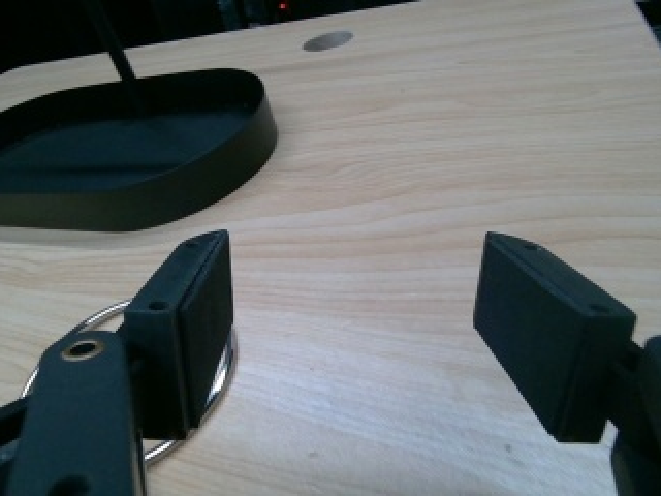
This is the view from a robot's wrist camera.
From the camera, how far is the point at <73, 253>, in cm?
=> Approximately 25.3 cm.
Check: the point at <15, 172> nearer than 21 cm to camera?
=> No.
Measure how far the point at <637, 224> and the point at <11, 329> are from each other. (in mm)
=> Approximately 286 mm.
